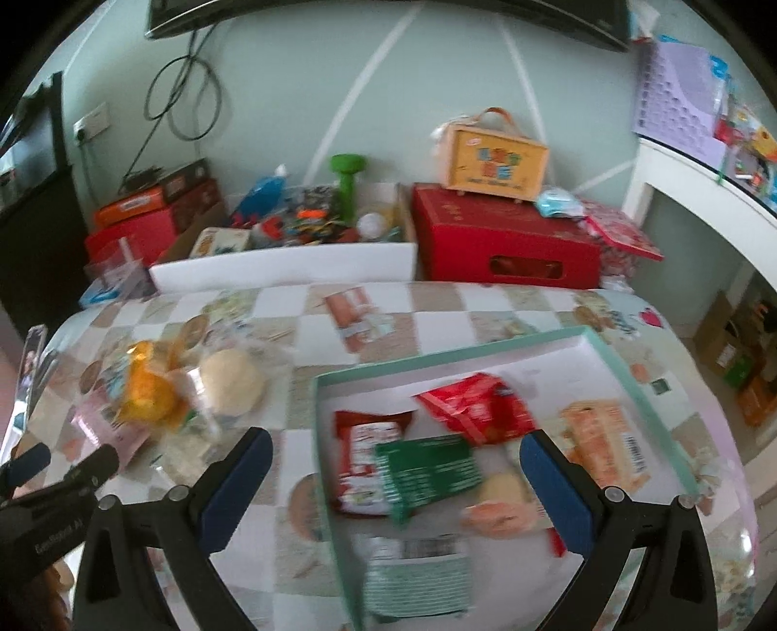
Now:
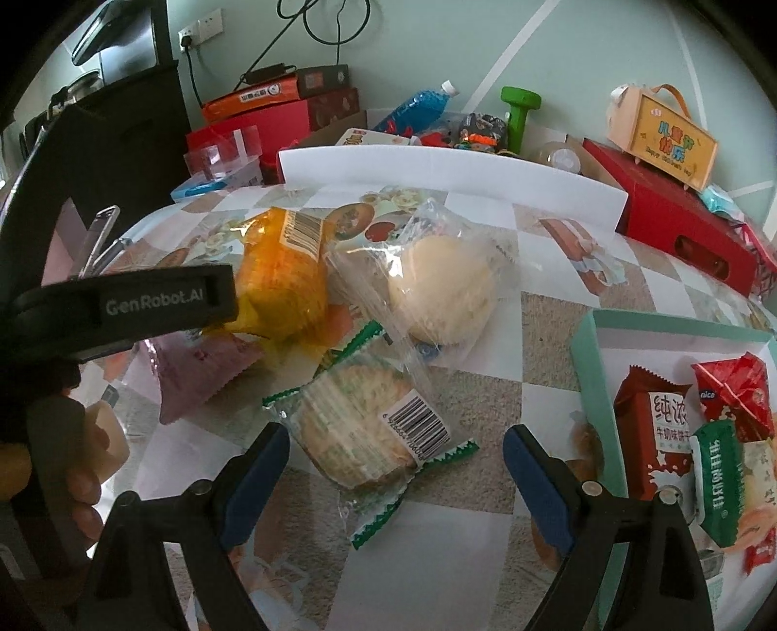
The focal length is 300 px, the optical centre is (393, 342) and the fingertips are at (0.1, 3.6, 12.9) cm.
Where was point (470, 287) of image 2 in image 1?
[238, 380]
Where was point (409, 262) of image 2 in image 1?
[203, 374]
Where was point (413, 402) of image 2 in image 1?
[207, 449]
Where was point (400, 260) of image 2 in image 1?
[199, 374]
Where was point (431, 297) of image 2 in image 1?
[215, 393]
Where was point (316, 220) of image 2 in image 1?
[166, 345]
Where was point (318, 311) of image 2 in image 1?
[169, 405]
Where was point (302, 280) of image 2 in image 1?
[157, 392]
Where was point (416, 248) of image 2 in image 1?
[207, 365]
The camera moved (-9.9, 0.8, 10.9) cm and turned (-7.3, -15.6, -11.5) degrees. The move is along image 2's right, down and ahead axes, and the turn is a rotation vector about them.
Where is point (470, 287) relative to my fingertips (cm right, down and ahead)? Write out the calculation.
Match in image 1: (238, 380)
Lens distortion: too large to triangulate
Estimated depth ≈ 13.4 cm
Right of the camera ≈ 3.6 cm
Down from the camera ≈ -2.5 cm
From the fingertips = (right, down, depth) - fingertips = (3.6, -2.5, 13.4) - (0.1, 3.6, 12.9) = (3.5, -6.1, 0.5) cm
Between the fingers? no
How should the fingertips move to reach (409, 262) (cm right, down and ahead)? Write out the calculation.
Match in image 1: (203, 374)
Lens distortion: too large to triangulate
Estimated depth ≈ 13.1 cm
Right of the camera = (x - centre x) · depth / focal length = (409 - 393) · 13.1 / 300 = 0.7 cm
Down from the camera = (y - centre y) · depth / focal length = (262 - 342) · 13.1 / 300 = -3.5 cm
From the fingertips = (right, down, depth) - fingertips = (0.7, -3.5, 13.1) - (0.1, 3.6, 12.9) = (0.6, -7.1, 0.2) cm
Between the fingers? no
